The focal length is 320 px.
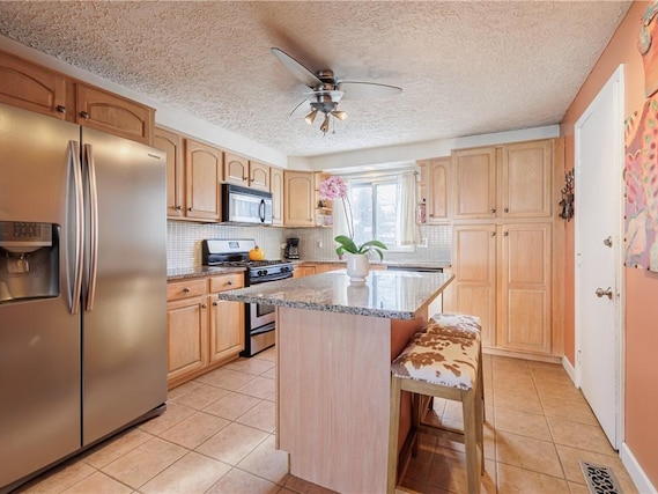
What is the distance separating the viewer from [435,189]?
12.3 ft

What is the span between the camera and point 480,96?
2.53 metres

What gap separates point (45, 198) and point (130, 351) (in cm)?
99

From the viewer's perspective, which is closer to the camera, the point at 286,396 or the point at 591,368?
the point at 286,396

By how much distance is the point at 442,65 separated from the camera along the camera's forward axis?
2.07 m

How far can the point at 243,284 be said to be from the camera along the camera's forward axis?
328 centimetres

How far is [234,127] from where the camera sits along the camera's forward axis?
3335 mm

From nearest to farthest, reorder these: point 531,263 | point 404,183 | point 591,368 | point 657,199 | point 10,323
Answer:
1. point 657,199
2. point 10,323
3. point 591,368
4. point 531,263
5. point 404,183

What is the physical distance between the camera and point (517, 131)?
3.24 meters

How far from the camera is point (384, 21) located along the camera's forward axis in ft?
5.44

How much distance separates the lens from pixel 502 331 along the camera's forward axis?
3265mm

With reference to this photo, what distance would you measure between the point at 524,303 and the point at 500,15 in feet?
8.62

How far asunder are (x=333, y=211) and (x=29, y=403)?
3.76m

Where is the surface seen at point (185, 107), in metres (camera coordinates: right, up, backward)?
(-1.24, 1.22, -2.83)

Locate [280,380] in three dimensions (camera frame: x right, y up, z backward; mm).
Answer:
(-241, -673, -1622)

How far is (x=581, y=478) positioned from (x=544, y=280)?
196cm

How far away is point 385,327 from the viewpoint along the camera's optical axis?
1361mm

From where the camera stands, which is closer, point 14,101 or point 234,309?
point 14,101

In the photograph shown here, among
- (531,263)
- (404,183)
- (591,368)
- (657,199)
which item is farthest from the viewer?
(404,183)

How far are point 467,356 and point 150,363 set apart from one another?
6.52ft

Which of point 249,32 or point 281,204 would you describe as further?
point 281,204

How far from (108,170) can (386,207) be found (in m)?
3.39

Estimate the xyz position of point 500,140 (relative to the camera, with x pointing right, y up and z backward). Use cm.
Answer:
(184, 114, -332)
